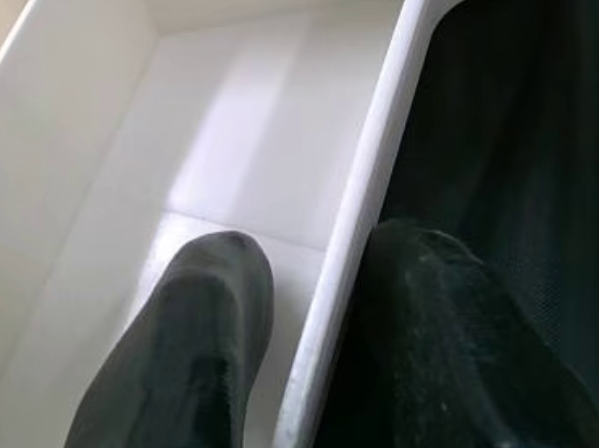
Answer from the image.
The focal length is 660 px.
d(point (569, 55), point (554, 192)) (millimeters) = 32
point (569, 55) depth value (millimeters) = 135
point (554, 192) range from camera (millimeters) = 123
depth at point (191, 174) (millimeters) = 134
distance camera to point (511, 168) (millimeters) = 125
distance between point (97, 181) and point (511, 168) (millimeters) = 82
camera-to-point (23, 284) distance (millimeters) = 120
